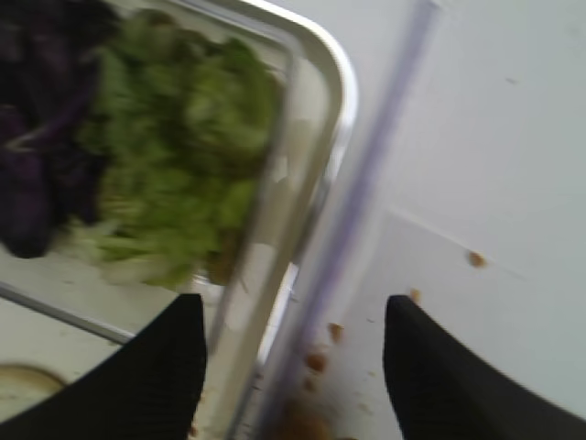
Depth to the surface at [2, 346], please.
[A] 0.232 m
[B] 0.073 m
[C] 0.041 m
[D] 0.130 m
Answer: A
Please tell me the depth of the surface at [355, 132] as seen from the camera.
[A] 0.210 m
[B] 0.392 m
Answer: A
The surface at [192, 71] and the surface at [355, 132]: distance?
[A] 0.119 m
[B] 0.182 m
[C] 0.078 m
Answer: C
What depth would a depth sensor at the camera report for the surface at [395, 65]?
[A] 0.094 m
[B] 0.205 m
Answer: B
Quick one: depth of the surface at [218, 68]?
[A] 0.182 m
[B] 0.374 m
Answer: A
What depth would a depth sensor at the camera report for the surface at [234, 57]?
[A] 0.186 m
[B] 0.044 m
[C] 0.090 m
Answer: A
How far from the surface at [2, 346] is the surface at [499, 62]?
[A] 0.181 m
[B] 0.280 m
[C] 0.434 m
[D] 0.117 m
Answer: B
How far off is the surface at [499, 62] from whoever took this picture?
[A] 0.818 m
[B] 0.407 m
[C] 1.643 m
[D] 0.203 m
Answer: D
